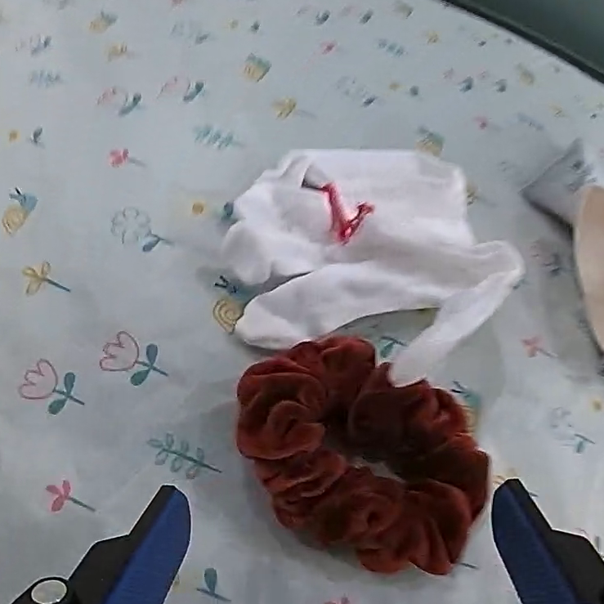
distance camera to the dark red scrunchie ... 150 millimeters
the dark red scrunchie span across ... 54 millimeters
